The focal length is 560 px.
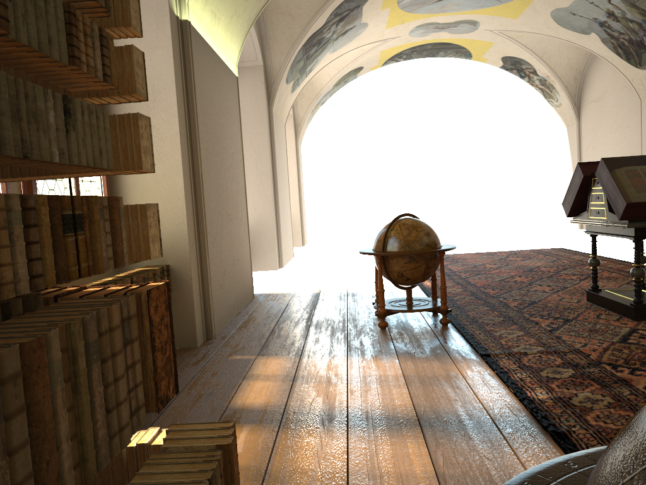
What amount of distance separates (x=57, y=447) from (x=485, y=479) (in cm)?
236

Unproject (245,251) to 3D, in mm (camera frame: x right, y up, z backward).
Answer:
(-1355, 36, -9805)

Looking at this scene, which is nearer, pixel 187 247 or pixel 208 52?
pixel 187 247

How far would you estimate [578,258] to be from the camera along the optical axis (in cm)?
1287

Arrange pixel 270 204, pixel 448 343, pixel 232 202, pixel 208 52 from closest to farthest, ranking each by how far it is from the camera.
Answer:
pixel 448 343 < pixel 208 52 < pixel 232 202 < pixel 270 204

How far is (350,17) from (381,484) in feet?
47.5

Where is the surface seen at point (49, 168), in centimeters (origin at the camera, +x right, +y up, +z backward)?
(-110, 34, -226)

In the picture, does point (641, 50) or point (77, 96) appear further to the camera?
point (641, 50)

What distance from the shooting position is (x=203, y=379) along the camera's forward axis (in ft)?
17.9

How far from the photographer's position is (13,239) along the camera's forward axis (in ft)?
5.28

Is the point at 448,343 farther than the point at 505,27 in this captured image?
No

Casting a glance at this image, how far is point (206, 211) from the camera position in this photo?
724 cm

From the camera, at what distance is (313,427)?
4115 mm

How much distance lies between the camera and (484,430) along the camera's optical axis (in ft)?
12.7

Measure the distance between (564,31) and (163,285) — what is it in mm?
18602

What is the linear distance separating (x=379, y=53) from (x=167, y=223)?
16.7m

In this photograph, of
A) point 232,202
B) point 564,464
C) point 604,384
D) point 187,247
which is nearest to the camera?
point 564,464

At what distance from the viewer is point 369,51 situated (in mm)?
20278

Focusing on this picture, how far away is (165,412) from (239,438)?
0.95 metres

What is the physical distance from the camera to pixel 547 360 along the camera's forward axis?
17.3 feet

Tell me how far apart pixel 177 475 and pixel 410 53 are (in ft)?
74.0

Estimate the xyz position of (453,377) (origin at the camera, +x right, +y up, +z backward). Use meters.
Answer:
(1.18, -1.12, -5.05)

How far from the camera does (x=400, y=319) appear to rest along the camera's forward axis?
7612 millimetres
